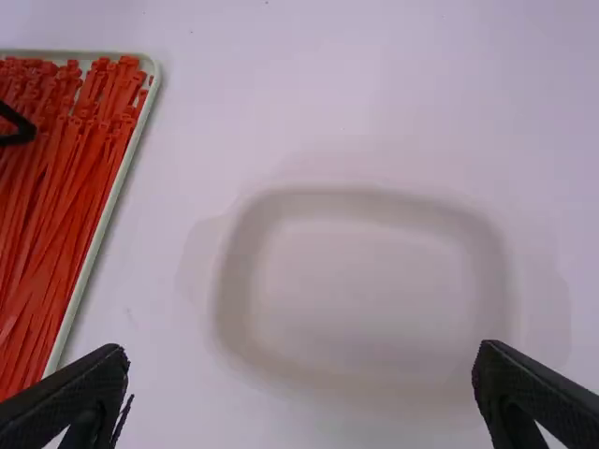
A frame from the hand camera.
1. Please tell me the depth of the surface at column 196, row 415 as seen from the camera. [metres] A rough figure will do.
Roughly 0.25 metres.
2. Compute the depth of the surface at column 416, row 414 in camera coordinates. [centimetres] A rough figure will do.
Depth: 23 centimetres.
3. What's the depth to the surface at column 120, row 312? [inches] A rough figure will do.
Depth: 11 inches.
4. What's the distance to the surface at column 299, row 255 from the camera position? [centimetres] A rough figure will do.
Its depth is about 28 centimetres.
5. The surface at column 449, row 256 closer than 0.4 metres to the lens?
yes
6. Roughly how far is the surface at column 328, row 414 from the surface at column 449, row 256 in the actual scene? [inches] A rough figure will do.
About 5 inches, straight-line.
